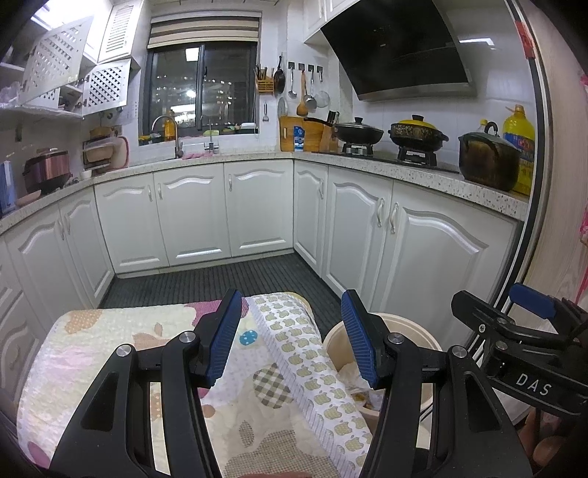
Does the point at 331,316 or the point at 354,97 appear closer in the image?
the point at 331,316

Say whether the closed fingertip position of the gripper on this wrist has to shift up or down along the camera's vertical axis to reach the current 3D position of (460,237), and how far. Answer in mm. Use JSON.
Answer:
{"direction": "up", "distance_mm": 43}

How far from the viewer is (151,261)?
135.1cm

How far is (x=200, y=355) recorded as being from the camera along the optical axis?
7.1cm

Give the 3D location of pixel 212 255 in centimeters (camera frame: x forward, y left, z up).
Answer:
(150.8, 54.7, -10.6)

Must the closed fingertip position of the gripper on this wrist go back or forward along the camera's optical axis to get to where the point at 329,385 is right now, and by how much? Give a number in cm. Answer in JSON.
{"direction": "forward", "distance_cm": 12.6}

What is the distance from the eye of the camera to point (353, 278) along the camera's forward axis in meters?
1.01

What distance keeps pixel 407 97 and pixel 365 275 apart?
1.11 m

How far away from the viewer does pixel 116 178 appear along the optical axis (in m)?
1.06

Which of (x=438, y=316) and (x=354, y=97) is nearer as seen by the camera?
(x=438, y=316)

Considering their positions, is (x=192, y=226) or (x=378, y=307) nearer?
(x=378, y=307)

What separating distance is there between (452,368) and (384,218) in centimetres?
76.6

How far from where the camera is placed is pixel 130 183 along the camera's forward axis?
1.12 meters

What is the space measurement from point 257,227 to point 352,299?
1.48 m

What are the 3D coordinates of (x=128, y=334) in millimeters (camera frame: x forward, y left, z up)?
(309, 299, -172)

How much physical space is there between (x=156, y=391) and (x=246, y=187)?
4.372ft

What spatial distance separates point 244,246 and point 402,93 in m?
1.46

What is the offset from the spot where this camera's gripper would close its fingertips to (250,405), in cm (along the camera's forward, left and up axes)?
(10.0, 5.2, -17.6)

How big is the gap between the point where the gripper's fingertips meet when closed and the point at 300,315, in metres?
0.28

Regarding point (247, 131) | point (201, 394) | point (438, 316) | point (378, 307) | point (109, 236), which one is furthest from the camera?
point (247, 131)

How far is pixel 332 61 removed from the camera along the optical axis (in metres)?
1.46

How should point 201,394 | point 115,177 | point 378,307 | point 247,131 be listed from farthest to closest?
point 247,131
point 115,177
point 378,307
point 201,394

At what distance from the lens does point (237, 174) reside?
1.37 metres

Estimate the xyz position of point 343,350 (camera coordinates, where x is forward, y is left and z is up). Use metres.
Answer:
(0.481, -0.124, -0.260)

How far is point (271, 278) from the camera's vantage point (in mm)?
1422

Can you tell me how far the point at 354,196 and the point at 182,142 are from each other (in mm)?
1440

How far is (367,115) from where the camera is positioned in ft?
4.71
